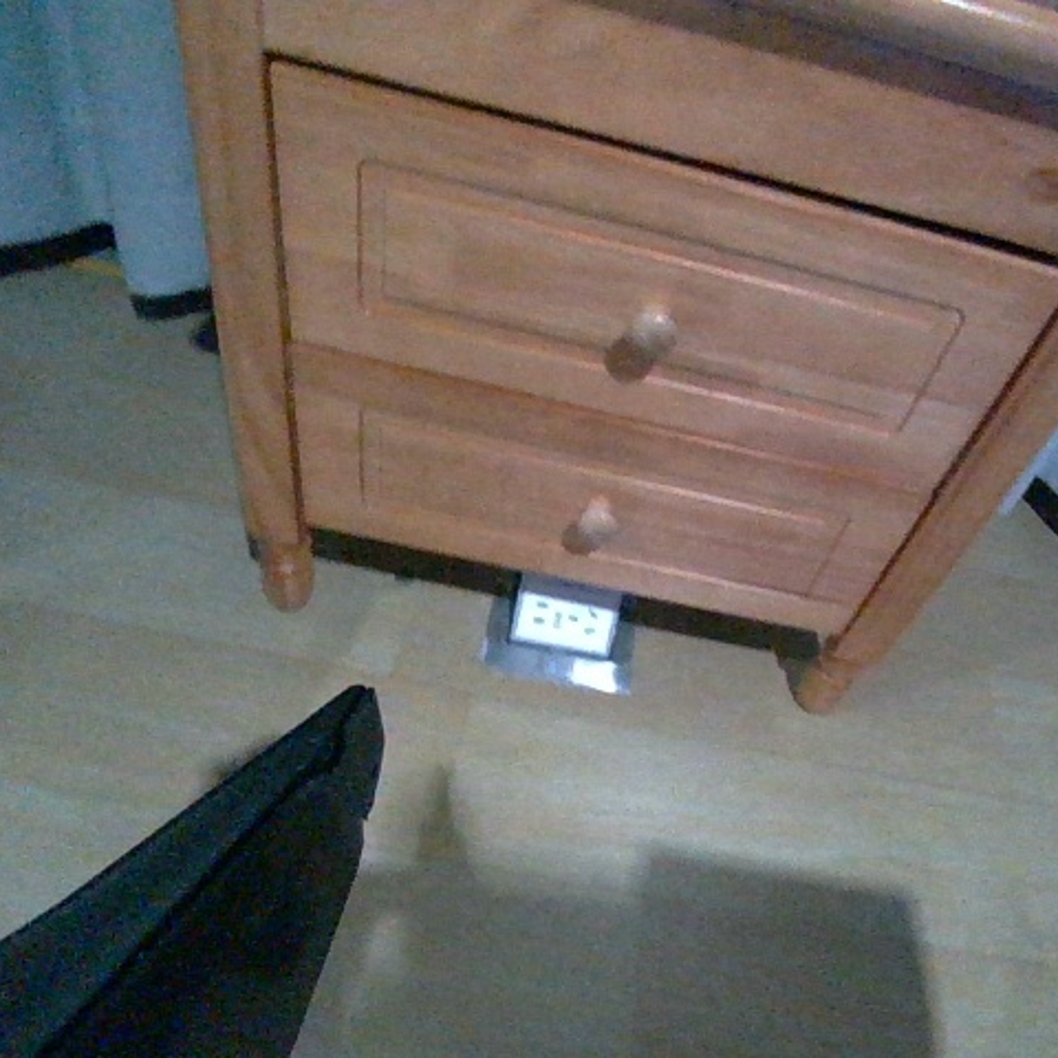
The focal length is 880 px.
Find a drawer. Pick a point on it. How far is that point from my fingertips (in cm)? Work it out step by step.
Where the fingertips would meet: pixel (726, 727), depth ≈ 10.2 cm
Drawer: pixel (466, 243), depth ≈ 41.1 cm
Ahead = object depth - fingertip depth = 41.1 - 10.2 = 30.9 cm
Right of the fingertips ≈ -9.5 cm
Down from the fingertips ≈ -16.1 cm
Straight-line distance = sqrt(ahead^2 + right^2 + down^2) = sqrt(30.9^2 + (-9.5)^2 + (-16.1)^2) = 36.1 cm
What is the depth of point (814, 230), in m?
0.390
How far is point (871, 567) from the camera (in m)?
0.566
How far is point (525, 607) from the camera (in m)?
0.670
